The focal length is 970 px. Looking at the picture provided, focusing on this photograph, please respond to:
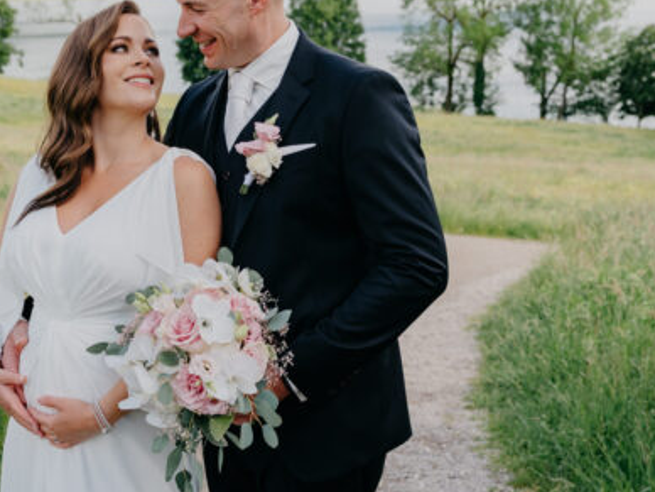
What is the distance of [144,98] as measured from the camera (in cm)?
305

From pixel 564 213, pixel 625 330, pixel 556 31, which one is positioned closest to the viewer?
pixel 625 330

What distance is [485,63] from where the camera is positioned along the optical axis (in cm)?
6603

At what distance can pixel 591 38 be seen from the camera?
64.0 m

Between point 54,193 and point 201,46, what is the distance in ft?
2.17

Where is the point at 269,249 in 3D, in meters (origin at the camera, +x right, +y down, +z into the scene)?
(-0.18, 0.01, 2.90)

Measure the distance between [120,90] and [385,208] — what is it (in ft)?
3.06

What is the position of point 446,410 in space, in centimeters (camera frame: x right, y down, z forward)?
(99, 138, 839)

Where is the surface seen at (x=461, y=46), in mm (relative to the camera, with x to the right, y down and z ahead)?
(8540, -12866, 64217)

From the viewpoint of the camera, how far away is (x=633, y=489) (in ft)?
17.9

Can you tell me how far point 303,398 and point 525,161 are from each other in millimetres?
32273

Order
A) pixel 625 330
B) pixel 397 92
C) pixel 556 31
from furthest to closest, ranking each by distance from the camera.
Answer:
pixel 556 31 > pixel 625 330 > pixel 397 92

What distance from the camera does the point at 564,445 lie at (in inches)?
253

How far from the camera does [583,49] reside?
2564 inches

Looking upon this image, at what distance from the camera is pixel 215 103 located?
10.7 feet

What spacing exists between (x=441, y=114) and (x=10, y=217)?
170ft

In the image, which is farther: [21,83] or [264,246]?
[21,83]

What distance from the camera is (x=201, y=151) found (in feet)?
10.6

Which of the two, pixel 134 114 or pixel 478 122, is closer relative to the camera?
pixel 134 114

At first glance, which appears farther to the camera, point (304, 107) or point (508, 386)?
point (508, 386)

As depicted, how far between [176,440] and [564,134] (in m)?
47.3

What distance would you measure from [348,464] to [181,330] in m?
0.80

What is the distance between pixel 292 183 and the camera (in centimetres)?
287
